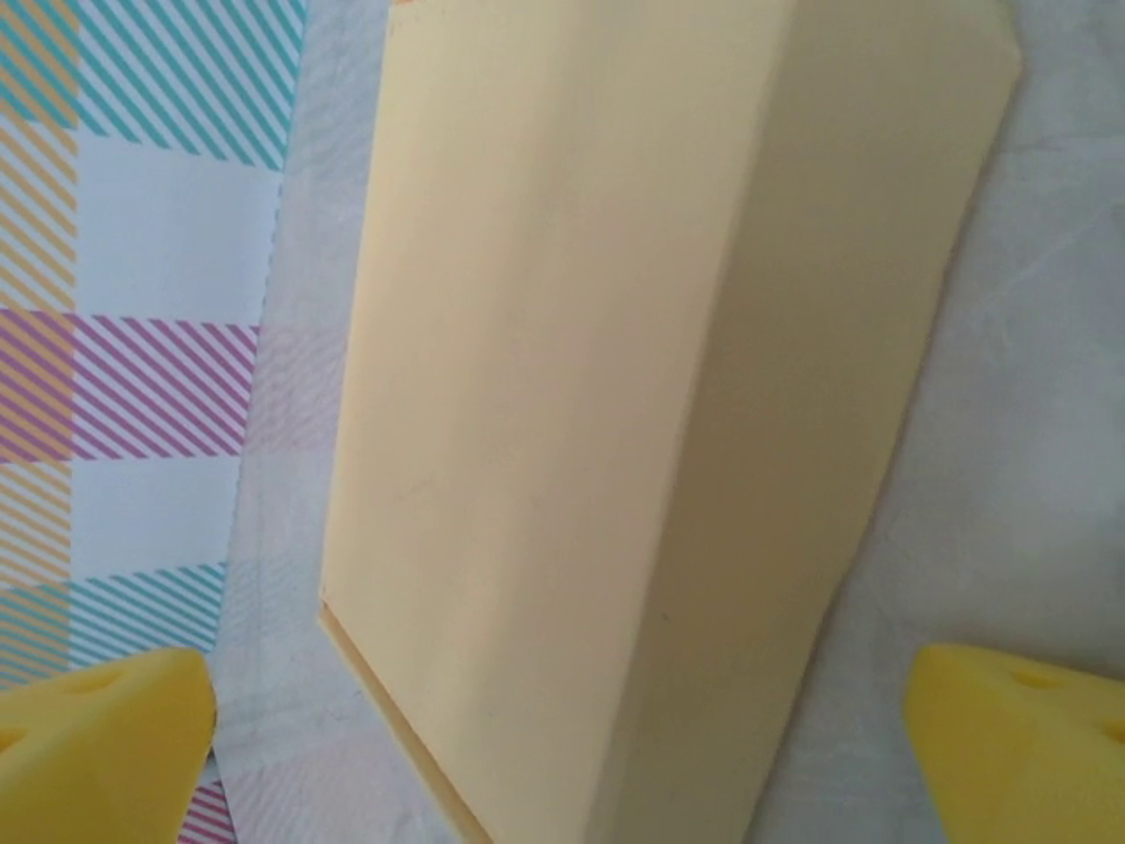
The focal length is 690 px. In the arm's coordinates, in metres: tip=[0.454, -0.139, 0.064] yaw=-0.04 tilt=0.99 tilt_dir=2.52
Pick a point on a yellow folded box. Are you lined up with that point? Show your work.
Yellow folded box: pixel (579, 407)
Going straight down, the gripper lands at: (593, 675)
Offset right in the image ~ -0.001 m
Offset up in the image ~ 0.038 m
Image right, in the arm's axes = (cos(yaw), sin(yaw)) = (cos(-0.04), sin(-0.04)) = (0.999, -0.040)
Image up, in the arm's axes = (-sin(yaw), cos(yaw)) = (0.040, 0.999)
Move = offset right * image right + offset up * image up = -0.001 * (0.999, -0.040) + 0.038 * (0.040, 0.999) = (0.001, 0.038) m
Target = tip + move = (0.454, -0.139) + (0.001, 0.038) = (0.455, -0.101) m
Length of the move = sqrt(0.001**2 + 0.038**2) = 0.038 m
Lined up (within 0.02 m)? 0.038 >= 0.02, so no
